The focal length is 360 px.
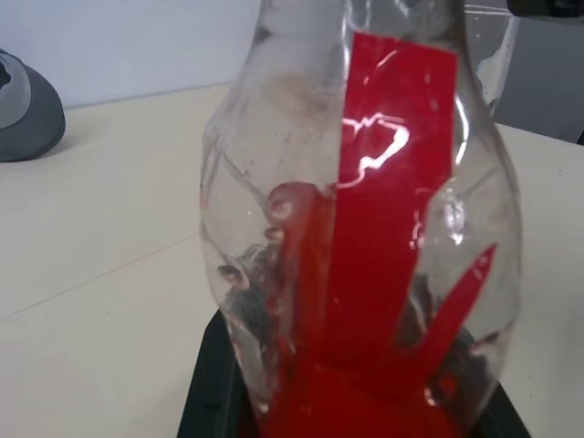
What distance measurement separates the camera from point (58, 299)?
236 millimetres

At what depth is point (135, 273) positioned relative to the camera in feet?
0.85

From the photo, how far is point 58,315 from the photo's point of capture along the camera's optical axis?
8.90 inches

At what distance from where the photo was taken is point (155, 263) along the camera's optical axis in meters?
0.27

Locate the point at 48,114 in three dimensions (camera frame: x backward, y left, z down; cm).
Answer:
(-38.1, 26.1, -11.4)

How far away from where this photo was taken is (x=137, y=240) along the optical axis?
29.1 cm

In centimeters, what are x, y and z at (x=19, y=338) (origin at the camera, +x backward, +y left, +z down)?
(-21.1, 16.2, 7.1)

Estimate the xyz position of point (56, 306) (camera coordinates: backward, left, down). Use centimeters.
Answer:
(-23.2, 15.4, 5.6)

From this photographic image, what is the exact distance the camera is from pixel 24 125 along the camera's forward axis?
36.8cm

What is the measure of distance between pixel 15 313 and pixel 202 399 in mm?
234

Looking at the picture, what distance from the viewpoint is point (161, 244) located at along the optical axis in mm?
289

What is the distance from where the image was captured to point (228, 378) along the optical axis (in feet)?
0.20

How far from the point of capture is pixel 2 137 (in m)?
0.36
